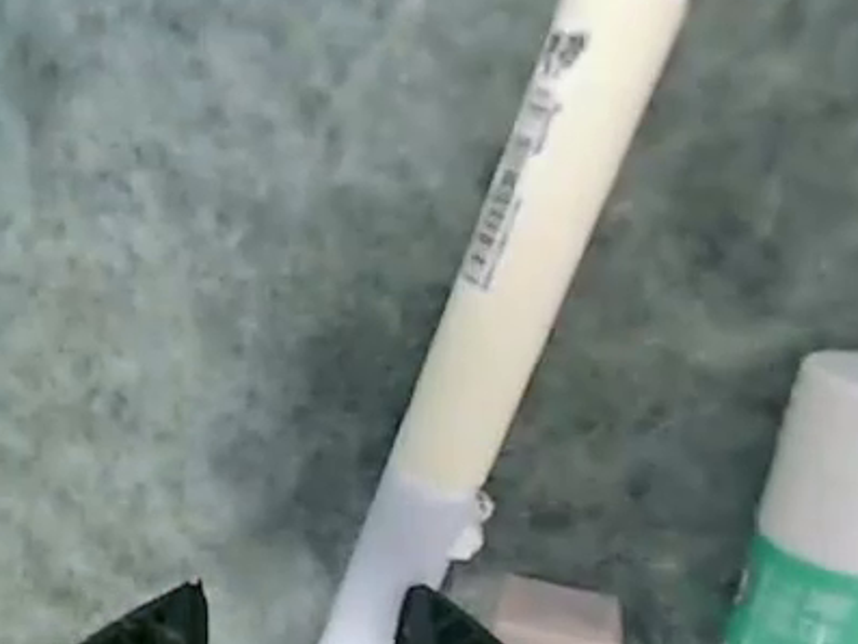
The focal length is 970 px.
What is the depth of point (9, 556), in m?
0.134
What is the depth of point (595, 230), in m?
0.115
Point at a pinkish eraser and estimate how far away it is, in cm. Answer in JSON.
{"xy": [543, 640], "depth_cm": 12.0}
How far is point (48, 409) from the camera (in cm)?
12.5
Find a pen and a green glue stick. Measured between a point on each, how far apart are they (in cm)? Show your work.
Pen: at (511, 273), depth ≈ 10.6 cm
Green glue stick: at (802, 640), depth ≈ 11.6 cm
Gap in the image plane ≈ 5.5 cm
Depth gap = 11.6 - 10.6 = 1.0 cm
Total distance = √(gap in the image plane² + depth gap²) = √(5.5² + 1.0²) = 5.6 cm
